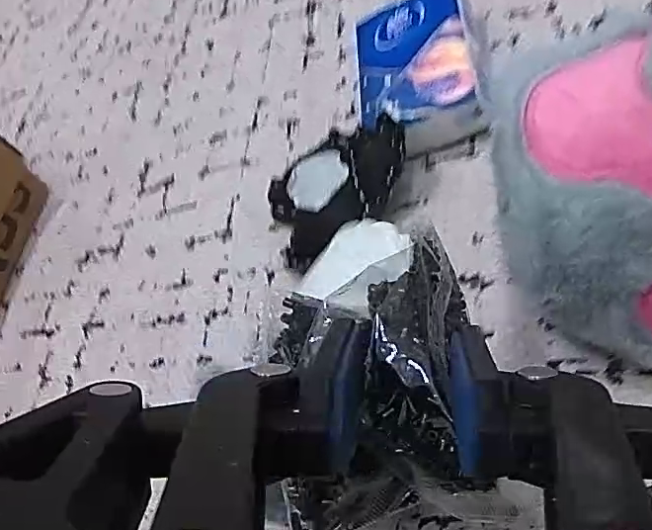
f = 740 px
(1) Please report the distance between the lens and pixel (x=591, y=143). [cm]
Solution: I'd estimate 17.7 cm.
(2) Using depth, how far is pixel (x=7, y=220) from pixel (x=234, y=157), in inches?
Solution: Around 5.0 in.
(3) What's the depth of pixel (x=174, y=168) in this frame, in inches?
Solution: It's roughly 14.0 in from the lens.
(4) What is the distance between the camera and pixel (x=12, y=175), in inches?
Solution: 14.0 in from the camera.
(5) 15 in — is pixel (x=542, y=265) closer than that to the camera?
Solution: Yep.
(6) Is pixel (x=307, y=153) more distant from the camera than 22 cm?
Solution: Yep.
